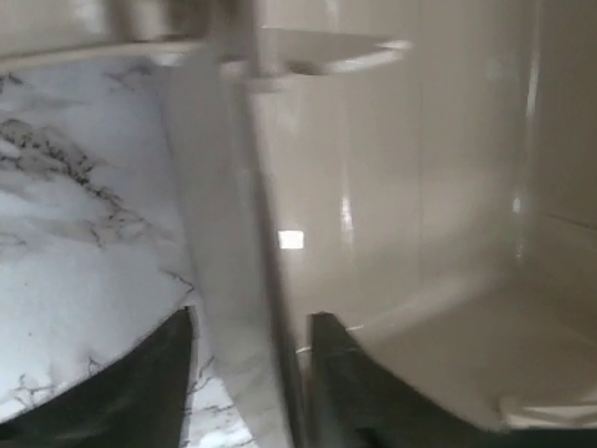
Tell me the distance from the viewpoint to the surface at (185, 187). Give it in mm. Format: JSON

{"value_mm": 206}

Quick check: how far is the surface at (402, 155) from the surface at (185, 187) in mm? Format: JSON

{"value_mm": 101}

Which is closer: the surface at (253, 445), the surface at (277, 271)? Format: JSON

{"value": "surface at (277, 271)"}

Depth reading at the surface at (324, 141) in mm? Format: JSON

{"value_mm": 237}

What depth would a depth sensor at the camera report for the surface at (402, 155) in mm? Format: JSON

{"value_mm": 257}

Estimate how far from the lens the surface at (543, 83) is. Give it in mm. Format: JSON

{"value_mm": 263}

